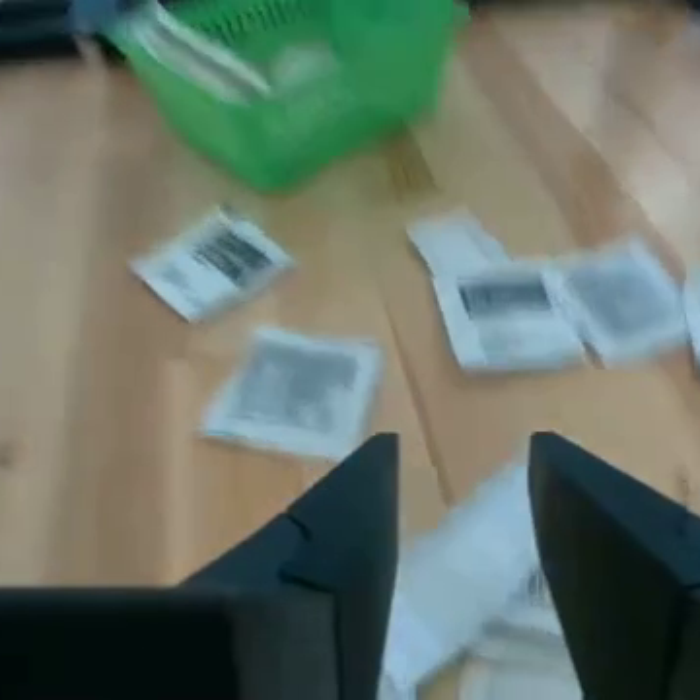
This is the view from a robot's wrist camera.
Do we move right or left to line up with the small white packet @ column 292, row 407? Left.
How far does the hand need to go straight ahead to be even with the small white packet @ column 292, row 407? 11.8 cm.
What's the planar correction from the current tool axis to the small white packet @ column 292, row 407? 5.5 cm left, 4.3 cm down.
